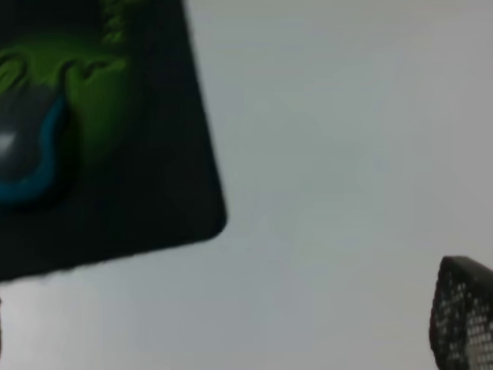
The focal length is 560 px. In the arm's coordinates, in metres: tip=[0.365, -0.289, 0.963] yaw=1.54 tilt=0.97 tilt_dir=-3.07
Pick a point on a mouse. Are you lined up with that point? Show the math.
Mouse: pixel (16, 157)
Spot straight below the gripper: below the image
Error right in the image ≈ -0.145 m
Error up in the image ≈ 0.165 m
Image right, in the arm's axes = (cos(yaw), sin(yaw)) = (cos(1.54), sin(1.54)) = (0.031, 1.000)
Image up, in the arm's axes = (-sin(yaw), cos(yaw)) = (-1.000, 0.031)
Move = error right × image right + error up × image up = -0.145 × (0.031, 1.000) + 0.165 × (-1.000, 0.031) = (-0.169, -0.140) m
Goal = tip + move = (0.365, -0.289) + (-0.169, -0.140) = (0.196, -0.429) m
Length of the move = √((-0.169)² + (-0.140)²) = 0.219 m
Lined up (within 0.02 m)? 0.219 ≥ 0.02, so no
